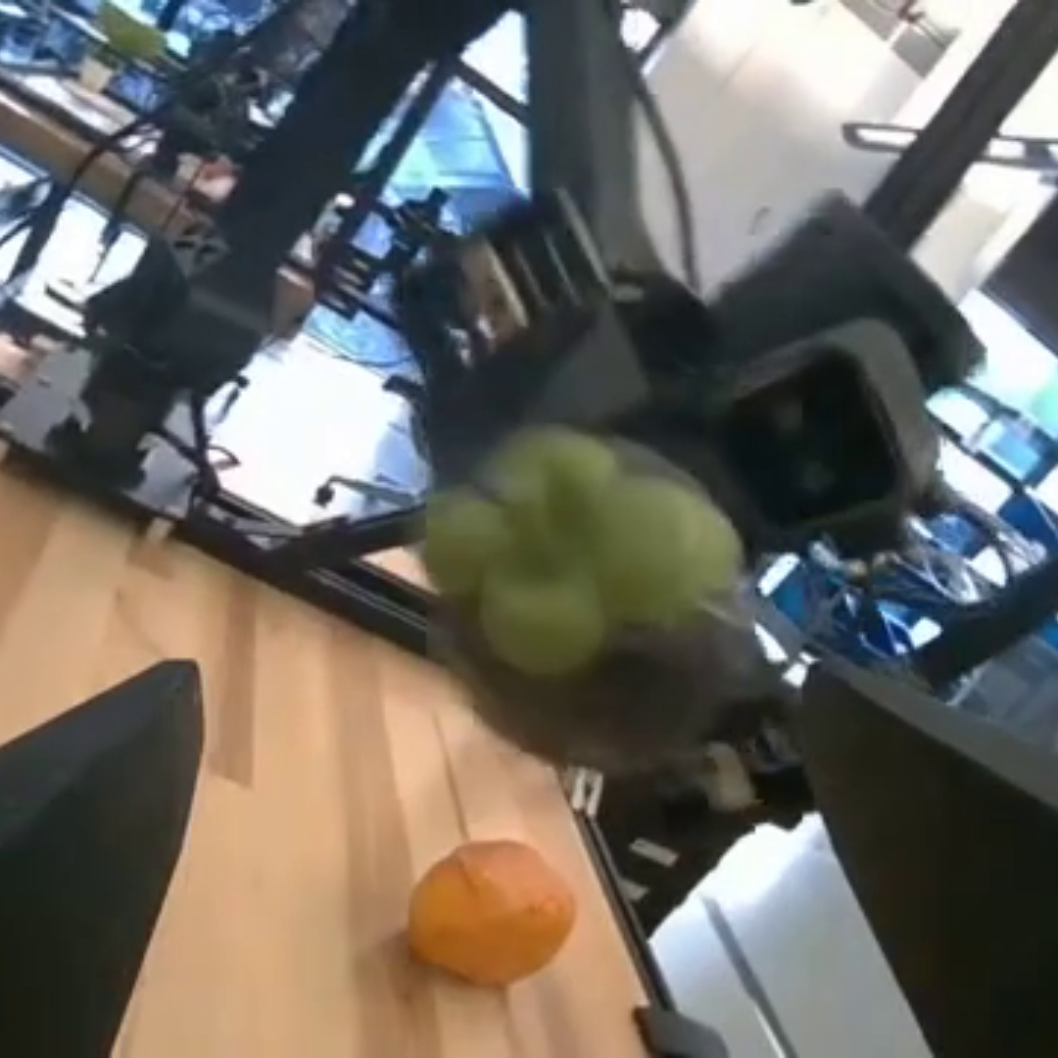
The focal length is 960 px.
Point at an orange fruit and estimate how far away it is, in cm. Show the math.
Pixel: (495, 900)
Endpoints: (464, 976), (519, 845)
Span in the image = √((519 − 464)² + (976 − 845)²) = 142 px
Actual span ≈ 6.0 cm
Distance = focal length × actual span ÷ span in the image = 960 × 6.0 ÷ 142 = 40.6 cm
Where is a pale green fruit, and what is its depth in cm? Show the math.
Pixel: (539, 603)
Endpoints: (480, 618), (606, 618)
Span in the image = 606 − 480 = 126 px
Actual span ≈ 2.4 cm
Distance = focal length × actual span ÷ span in the image = 960 × 2.4 ÷ 126 = 18.3 cm
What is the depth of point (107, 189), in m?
1.666
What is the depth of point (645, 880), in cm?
80.9
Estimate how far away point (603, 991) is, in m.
0.481
